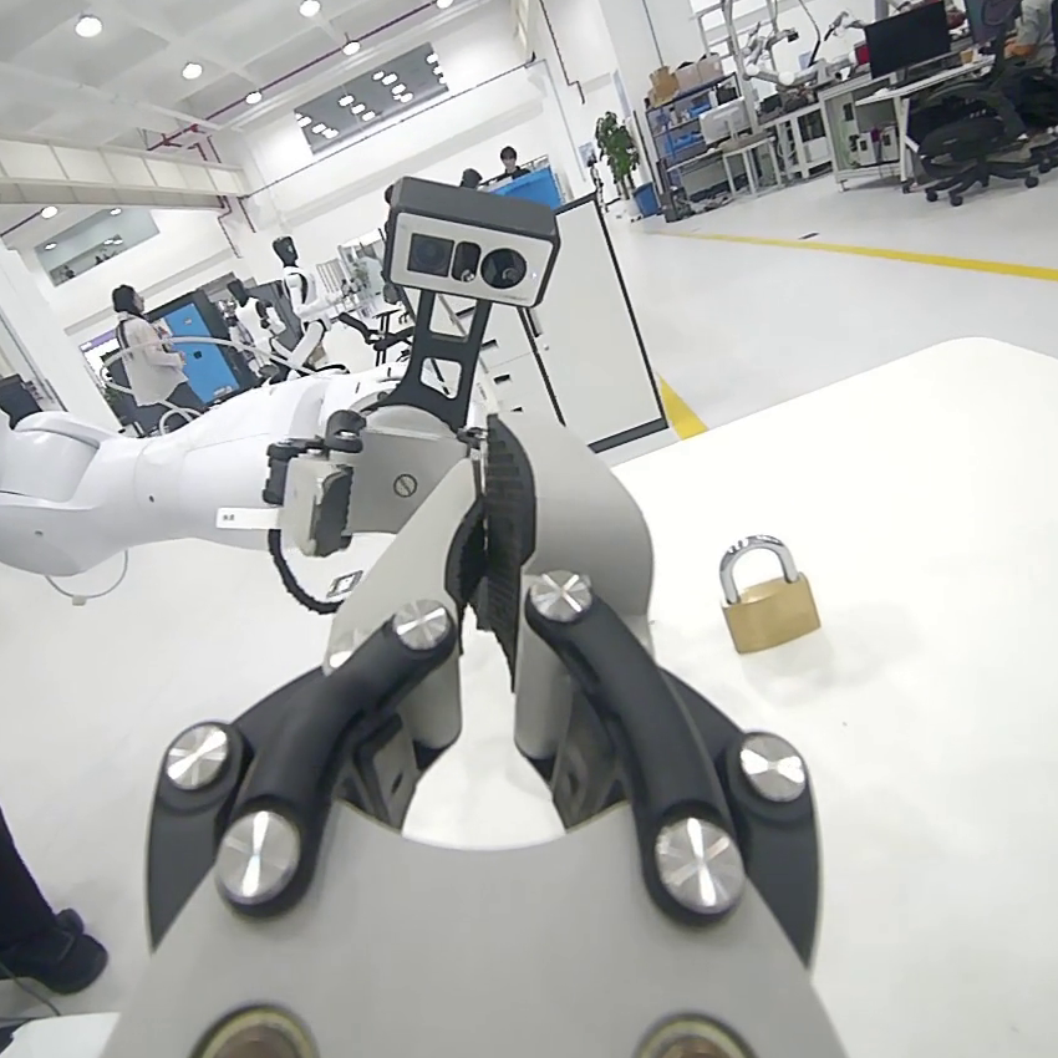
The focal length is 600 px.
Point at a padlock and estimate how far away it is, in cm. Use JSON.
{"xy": [768, 615], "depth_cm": 30.5}
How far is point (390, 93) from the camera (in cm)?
613.7
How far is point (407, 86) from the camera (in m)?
6.111
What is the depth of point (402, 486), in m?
0.222
